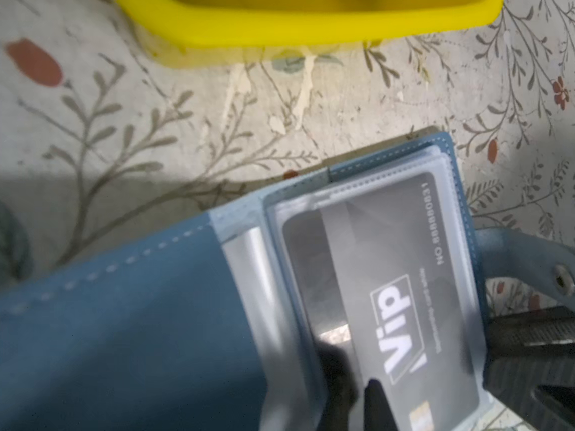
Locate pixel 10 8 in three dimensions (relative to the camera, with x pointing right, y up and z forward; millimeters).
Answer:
(-52, 38, 77)

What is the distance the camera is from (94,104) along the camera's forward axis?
0.082m

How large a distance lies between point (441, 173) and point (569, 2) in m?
0.181

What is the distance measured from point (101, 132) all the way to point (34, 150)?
0.038 ft

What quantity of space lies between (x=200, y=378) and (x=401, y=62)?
11.4 cm

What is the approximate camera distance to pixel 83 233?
82 millimetres

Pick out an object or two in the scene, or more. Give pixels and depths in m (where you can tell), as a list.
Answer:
- floral tabletop [81, 115]: 0.081 m
- yellow plastic tray [342, 16]

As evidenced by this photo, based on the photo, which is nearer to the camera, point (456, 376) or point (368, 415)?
point (368, 415)

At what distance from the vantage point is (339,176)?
9.4cm

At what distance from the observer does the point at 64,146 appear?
8.0 centimetres

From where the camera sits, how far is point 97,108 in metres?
0.082

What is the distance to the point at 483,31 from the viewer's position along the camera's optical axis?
0.457 ft

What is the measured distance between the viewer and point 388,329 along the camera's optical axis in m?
0.095

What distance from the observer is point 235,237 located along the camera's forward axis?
0.087m

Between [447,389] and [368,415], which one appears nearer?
[368,415]

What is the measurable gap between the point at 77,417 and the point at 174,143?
0.186ft

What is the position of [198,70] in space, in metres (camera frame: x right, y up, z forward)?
(-0.021, 0.034, 0.090)
